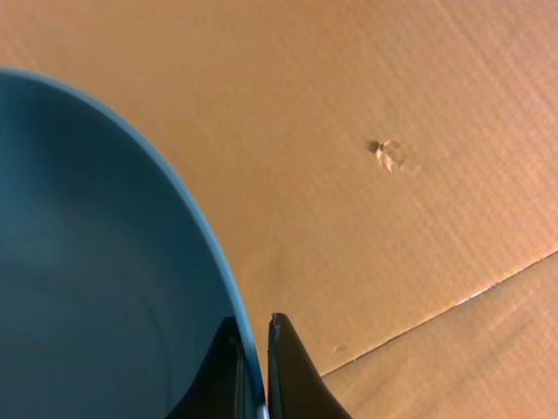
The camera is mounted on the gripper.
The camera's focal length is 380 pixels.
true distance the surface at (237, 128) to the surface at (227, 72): 0.039 m
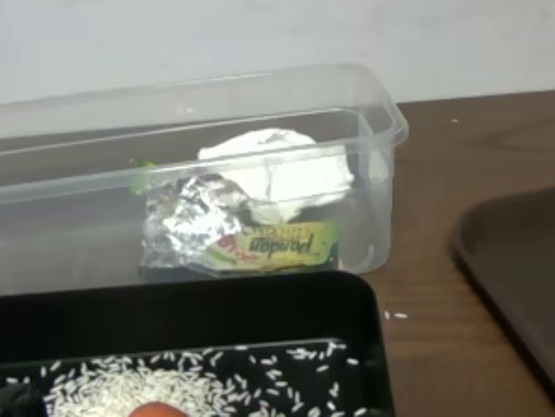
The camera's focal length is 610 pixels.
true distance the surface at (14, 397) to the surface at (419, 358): 0.262 m
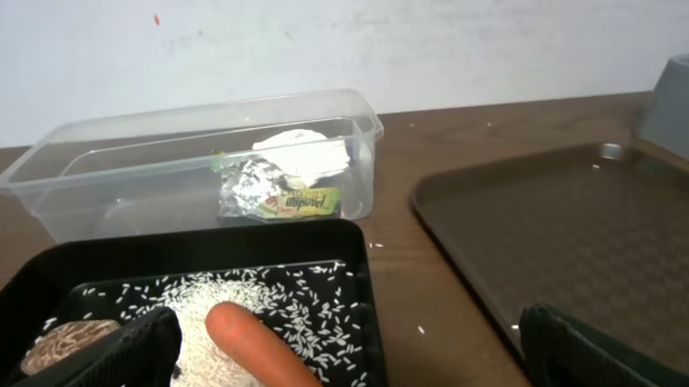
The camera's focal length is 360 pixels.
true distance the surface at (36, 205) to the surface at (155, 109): 0.313 m
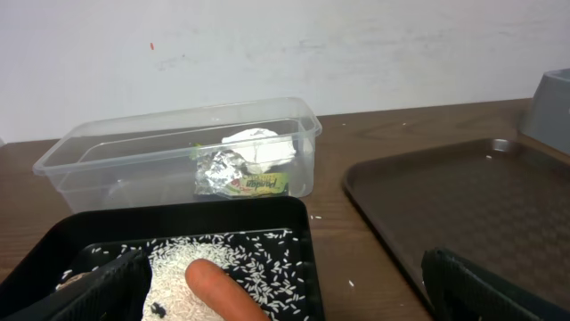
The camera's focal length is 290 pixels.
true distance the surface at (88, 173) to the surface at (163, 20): 0.330 m
